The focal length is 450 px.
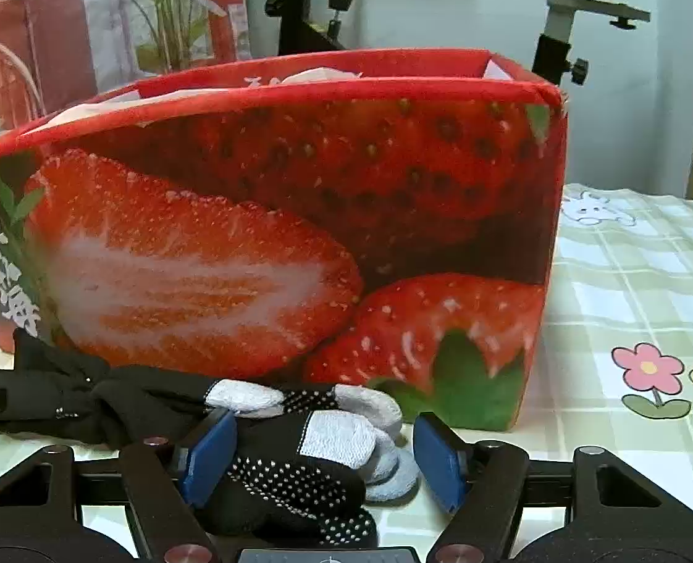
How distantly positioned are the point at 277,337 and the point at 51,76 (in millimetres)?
695

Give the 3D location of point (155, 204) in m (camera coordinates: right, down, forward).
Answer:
(-0.066, -0.028, 0.149)

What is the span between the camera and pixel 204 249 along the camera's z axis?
0.505 ft

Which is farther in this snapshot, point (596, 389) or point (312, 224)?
point (596, 389)

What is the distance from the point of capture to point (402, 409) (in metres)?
0.17

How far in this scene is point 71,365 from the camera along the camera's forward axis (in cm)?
18.1

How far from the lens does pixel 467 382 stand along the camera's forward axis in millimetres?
159

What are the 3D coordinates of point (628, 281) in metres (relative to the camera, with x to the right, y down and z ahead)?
(0.182, -0.003, 0.258)

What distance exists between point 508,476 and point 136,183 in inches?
5.63

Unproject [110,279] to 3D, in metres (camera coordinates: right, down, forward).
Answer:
(-0.098, -0.002, 0.173)

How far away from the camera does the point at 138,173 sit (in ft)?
0.47

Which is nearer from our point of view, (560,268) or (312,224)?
(312,224)

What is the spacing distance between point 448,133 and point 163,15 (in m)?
0.85

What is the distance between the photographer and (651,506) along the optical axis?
63 millimetres

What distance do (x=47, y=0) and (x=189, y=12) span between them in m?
0.31

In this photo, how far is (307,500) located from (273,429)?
0.083 feet

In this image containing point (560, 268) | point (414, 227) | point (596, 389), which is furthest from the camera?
point (560, 268)

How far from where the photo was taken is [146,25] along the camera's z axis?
27.51 inches

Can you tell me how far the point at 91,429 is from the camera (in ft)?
0.54

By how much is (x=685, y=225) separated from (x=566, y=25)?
586 millimetres

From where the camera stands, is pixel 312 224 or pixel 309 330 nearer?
pixel 312 224

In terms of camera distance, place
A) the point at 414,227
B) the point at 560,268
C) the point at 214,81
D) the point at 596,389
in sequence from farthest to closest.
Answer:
the point at 214,81 > the point at 560,268 > the point at 596,389 > the point at 414,227

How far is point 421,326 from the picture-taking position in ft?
0.49
